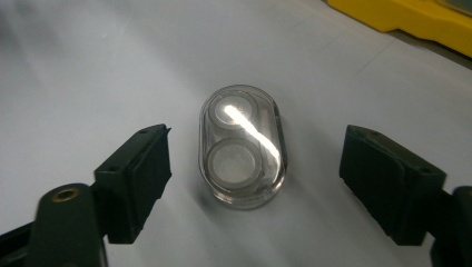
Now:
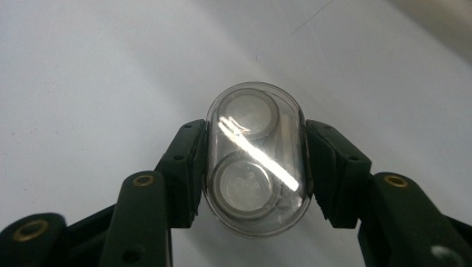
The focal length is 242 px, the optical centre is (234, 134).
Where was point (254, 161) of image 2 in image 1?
moved
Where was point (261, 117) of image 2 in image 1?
moved
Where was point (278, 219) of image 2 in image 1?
moved
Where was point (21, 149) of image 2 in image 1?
out of view
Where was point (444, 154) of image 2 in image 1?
out of view
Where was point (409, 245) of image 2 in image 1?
on the gripper
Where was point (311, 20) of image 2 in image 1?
out of view
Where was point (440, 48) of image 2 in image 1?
out of view
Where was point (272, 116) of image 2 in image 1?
moved
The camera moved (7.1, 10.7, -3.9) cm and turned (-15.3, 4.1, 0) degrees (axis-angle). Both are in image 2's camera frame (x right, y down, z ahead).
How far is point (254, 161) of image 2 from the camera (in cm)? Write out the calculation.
In image 1: it moved, so can't triangulate
Depth by eye ≈ 8.1 cm
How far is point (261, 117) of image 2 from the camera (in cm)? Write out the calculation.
In image 1: it moved, so can't triangulate
Depth by eye ≈ 8.8 cm
